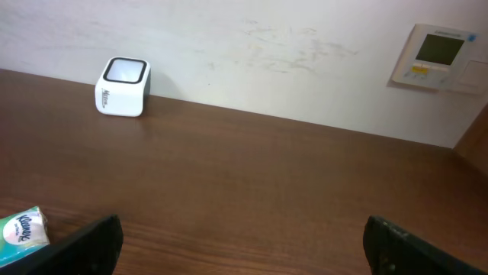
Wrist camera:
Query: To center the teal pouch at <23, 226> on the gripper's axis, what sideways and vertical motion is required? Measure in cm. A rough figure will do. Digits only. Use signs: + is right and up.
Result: [-20, -10]
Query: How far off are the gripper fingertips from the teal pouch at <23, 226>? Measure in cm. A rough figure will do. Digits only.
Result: 25
